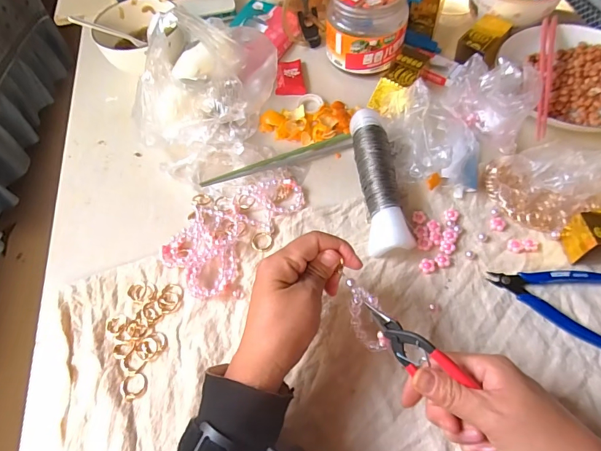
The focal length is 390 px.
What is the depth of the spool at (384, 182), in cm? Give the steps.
Edge pixels: (358, 110), (392, 250)
Real size: about 16.6 cm
Size in pixels = sqrt((392 - 358)^2 + (250 - 110)^2) = 144 px
Distance = focal length * real size / size in pixels = 390 * 16.6 / 144 = 45.0 cm
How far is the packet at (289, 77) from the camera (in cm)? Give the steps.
Edge pixels: (296, 59), (296, 95)
Real size: about 5.2 cm
Size in pixels = 95 - 59 = 36 px
Distance = focal length * real size / size in pixels = 390 * 5.2 / 36 = 56.3 cm
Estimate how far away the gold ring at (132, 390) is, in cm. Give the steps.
Edge pixels: (133, 372), (133, 400)
Real size: about 2.6 cm
Size in pixels = 400 - 372 = 28 px
Distance = focal length * real size / size in pixels = 390 * 2.6 / 28 = 36.2 cm
